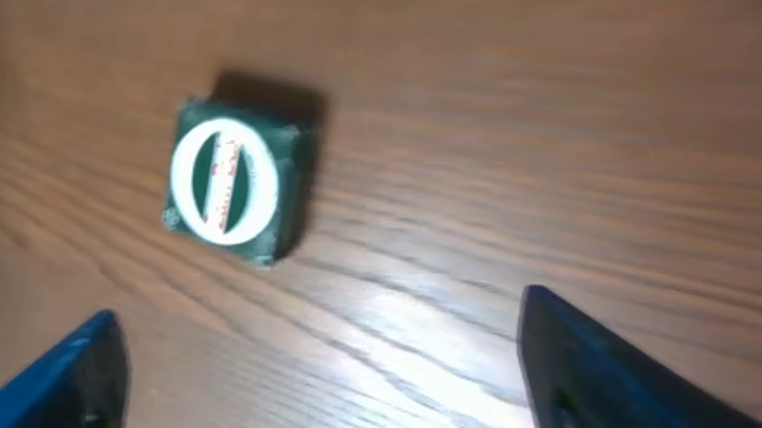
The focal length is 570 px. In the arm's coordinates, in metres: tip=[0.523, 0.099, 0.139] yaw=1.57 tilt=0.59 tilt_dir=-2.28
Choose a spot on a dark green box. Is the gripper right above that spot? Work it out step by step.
Dark green box: pixel (242, 149)
Going straight down, the gripper lands at: (475, 205)
Offset right in the image: about -0.095 m
Offset up in the image: about 0.020 m
Image right, in the arm's axes = (cos(yaw), sin(yaw)) = (cos(1.57), sin(1.57)) = (0.001, 1.000)
Image up, in the arm's axes = (-sin(yaw), cos(yaw)) = (-1.000, 0.001)
Move = offset right * image right + offset up * image up = -0.095 * (0.001, 1.000) + 0.020 * (-1.000, 0.001) = (-0.020, -0.095) m
Target = tip + move = (0.523, 0.099) + (-0.020, -0.095) = (0.503, 0.004) m
Distance to move = sqrt((-0.020)^2 + (-0.095)^2) = 0.097 m
Lined up (within 0.02 m)? 0.097 >= 0.02, so no
